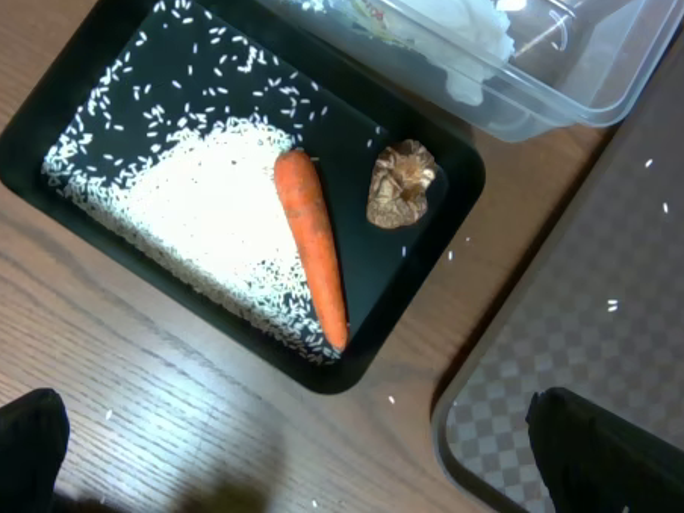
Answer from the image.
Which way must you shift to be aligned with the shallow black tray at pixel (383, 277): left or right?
right
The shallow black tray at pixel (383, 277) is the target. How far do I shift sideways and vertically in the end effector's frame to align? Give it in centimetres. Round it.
6 to the right and 10 down
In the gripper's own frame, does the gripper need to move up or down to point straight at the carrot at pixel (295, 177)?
down
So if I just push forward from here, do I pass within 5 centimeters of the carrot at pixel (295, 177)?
yes
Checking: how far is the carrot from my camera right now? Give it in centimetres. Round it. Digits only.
33
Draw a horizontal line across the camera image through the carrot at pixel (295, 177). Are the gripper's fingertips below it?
yes
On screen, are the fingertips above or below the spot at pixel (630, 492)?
above
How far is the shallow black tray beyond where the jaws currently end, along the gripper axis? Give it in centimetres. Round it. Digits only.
23
